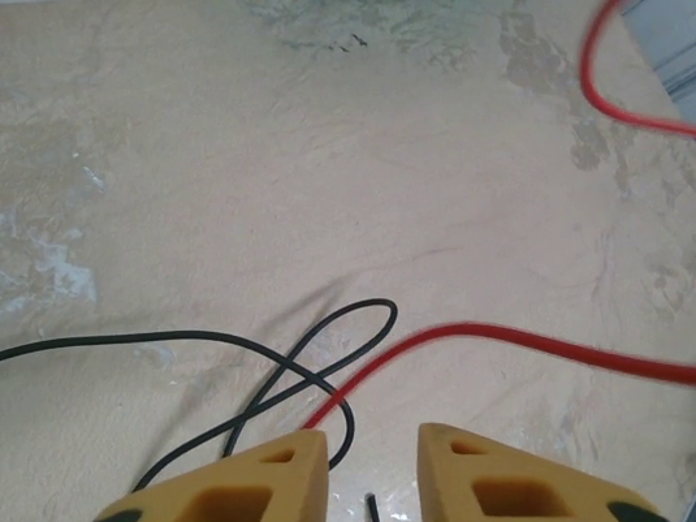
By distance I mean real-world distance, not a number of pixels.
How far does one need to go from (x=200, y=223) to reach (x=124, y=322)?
2.14 inches

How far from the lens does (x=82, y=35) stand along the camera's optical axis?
23.0 cm

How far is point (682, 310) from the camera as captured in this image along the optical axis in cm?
40.4

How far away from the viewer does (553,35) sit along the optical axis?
0.434 metres

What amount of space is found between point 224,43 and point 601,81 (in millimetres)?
354

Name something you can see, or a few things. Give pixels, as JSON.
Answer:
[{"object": "red cable", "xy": [500, 336]}]

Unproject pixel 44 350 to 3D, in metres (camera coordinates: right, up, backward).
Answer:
(-0.110, -0.033, -0.187)

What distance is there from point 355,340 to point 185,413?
8.6cm

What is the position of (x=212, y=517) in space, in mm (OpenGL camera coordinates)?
(-19, -37, -73)

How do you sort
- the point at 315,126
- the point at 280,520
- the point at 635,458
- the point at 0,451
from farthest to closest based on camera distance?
the point at 635,458 > the point at 315,126 > the point at 0,451 > the point at 280,520

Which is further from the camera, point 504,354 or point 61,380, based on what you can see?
point 504,354

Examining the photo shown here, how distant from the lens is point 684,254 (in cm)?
43.2

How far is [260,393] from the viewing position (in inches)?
8.59

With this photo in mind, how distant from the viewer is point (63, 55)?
223 millimetres

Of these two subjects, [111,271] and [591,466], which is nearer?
[111,271]

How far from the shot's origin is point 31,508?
171 mm

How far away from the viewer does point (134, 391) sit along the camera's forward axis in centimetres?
19.7

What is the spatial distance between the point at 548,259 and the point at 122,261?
0.263m
